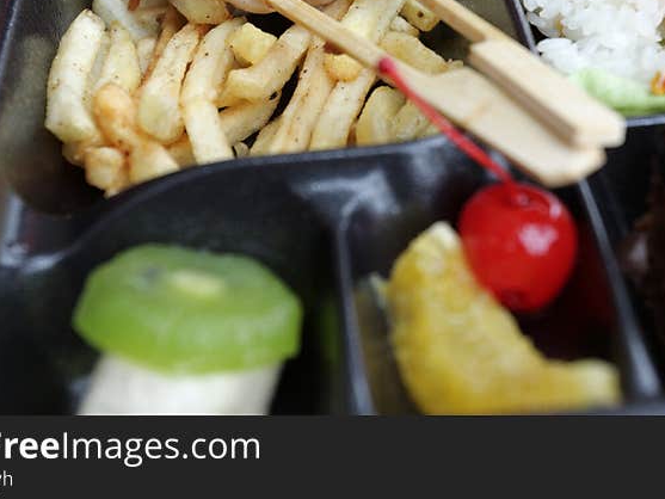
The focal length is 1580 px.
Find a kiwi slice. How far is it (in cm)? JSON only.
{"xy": [189, 310], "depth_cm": 27.3}
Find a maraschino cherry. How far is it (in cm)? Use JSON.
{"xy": [506, 225], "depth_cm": 28.3}
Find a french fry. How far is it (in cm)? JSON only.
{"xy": [308, 92], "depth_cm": 34.0}
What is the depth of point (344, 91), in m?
0.338
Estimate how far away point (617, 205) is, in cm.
31.9
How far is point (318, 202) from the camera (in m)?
0.299
